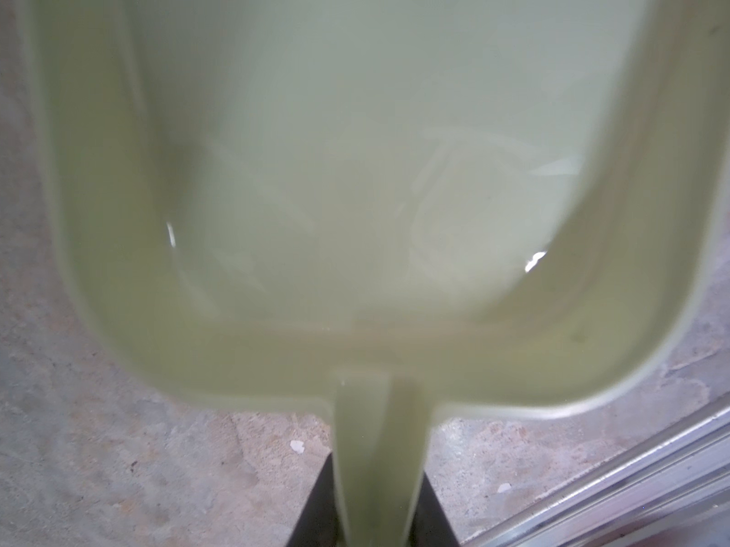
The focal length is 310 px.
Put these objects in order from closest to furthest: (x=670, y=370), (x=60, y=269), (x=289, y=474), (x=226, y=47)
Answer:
(x=226, y=47) < (x=60, y=269) < (x=670, y=370) < (x=289, y=474)

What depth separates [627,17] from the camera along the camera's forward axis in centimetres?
7.2

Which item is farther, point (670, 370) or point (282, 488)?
point (282, 488)

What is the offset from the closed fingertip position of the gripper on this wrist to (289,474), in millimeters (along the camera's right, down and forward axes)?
(-38, 40, 59)

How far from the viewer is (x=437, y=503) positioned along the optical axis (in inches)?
2.83

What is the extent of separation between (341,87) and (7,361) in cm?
15.8

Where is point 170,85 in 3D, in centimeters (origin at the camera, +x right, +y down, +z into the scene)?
(-4.9, -4.4, 8.0)

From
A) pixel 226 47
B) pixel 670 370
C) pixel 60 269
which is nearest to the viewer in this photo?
pixel 226 47

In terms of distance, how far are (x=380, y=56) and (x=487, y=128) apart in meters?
0.031

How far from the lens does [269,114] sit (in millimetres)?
81

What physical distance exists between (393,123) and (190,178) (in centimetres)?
5.8

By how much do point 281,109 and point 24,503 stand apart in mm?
239

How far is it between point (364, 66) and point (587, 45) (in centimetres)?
5.2

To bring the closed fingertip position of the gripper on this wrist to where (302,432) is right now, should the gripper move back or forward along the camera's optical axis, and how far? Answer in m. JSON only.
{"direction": "forward", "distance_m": 0.046}

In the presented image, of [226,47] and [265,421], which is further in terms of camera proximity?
[265,421]

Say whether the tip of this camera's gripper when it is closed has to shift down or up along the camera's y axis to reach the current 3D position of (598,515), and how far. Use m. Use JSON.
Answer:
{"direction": "down", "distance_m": 0.072}

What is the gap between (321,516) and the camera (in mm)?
67

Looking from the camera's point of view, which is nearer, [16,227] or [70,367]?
[16,227]

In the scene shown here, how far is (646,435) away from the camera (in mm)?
141

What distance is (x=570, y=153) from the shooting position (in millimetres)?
82

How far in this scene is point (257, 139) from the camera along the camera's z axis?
0.083m

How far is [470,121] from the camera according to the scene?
7.9 centimetres

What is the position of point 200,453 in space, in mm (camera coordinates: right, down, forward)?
(-79, 81, 142)

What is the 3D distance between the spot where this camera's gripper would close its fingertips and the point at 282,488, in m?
0.093

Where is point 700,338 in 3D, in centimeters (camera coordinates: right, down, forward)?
(13.0, 2.4, 11.7)

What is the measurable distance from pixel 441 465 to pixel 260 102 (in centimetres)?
16.1

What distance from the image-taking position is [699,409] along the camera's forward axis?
13.3 centimetres
